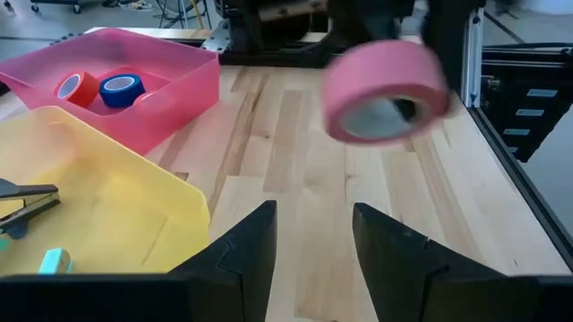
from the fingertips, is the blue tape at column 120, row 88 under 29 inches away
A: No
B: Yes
B
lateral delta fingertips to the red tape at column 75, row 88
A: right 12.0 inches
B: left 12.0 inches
B
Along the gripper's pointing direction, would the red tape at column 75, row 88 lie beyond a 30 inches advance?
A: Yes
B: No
B
